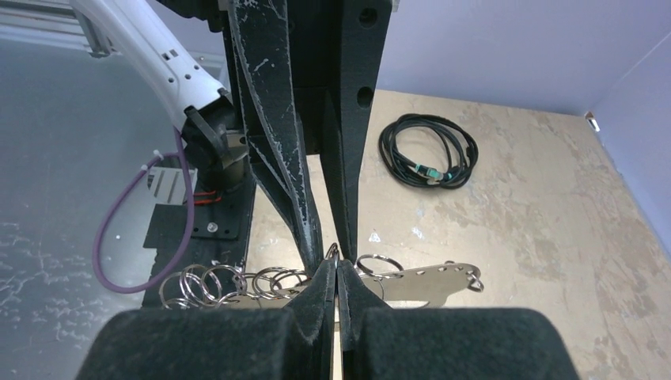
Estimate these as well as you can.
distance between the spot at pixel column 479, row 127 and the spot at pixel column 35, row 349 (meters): 0.751
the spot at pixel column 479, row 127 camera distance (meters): 0.692
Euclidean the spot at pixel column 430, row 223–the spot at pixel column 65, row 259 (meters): 0.494
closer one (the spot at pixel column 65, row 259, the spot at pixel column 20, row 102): spot at pixel column 65, row 259
